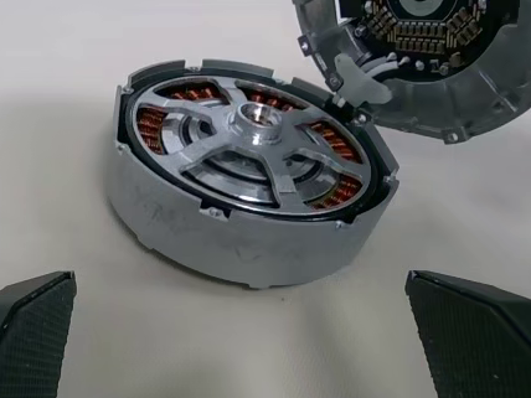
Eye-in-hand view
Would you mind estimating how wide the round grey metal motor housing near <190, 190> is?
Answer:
About 8.6 cm
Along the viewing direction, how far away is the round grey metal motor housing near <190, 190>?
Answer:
About 13.7 cm
